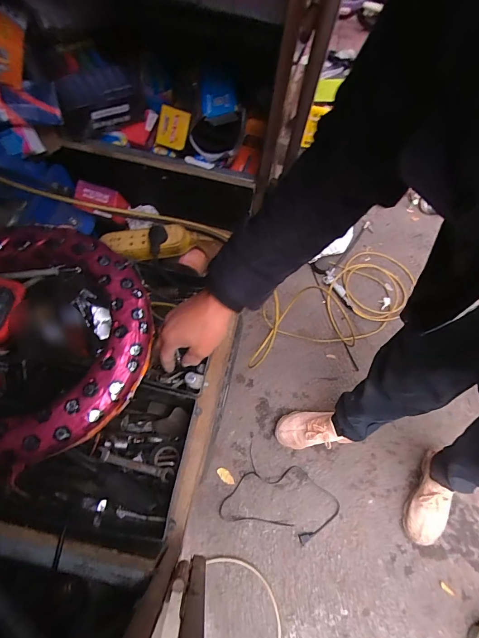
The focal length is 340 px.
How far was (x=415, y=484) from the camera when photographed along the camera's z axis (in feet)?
3.553

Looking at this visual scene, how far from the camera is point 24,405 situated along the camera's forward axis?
1.517 ft

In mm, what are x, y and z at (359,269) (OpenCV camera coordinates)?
(527, -220, 1479)

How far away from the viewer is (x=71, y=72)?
0.601m

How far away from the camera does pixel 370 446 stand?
1.133 m

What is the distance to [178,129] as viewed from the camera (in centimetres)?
69.4

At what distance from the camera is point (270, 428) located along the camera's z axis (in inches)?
44.72

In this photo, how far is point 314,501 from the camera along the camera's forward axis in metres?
1.049

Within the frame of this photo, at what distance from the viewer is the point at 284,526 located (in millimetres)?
1005

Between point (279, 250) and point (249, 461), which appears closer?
point (279, 250)

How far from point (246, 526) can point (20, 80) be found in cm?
115.3

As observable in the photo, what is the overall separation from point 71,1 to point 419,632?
1.593 meters

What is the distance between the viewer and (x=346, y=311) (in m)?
1.376

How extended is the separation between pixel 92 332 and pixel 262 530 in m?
0.782

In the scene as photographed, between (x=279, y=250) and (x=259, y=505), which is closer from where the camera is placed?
(x=279, y=250)

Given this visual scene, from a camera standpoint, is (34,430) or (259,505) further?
(259,505)

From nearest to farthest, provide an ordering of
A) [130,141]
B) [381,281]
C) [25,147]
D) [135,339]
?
[135,339] < [25,147] < [130,141] < [381,281]

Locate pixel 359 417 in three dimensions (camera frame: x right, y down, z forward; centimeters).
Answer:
(32.3, 26.7, 90.7)

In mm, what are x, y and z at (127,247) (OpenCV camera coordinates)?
(-213, -136, 638)

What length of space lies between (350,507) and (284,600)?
0.315 m

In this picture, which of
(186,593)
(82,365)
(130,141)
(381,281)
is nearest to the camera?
(186,593)

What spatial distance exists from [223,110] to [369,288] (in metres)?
1.041

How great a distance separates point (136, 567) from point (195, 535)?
0.637 m
